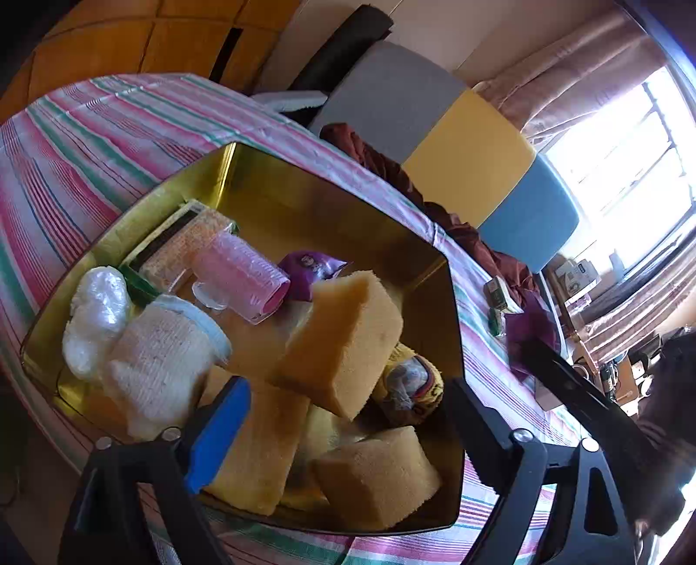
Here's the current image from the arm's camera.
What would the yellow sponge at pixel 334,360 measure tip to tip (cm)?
7.8cm
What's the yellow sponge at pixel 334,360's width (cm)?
5.4cm
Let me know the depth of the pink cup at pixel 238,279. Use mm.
165mm
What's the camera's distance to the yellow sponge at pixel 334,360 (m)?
0.127m
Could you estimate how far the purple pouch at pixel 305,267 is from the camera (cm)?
19.5cm
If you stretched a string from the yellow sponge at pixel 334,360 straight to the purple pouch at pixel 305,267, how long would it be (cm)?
9.0cm
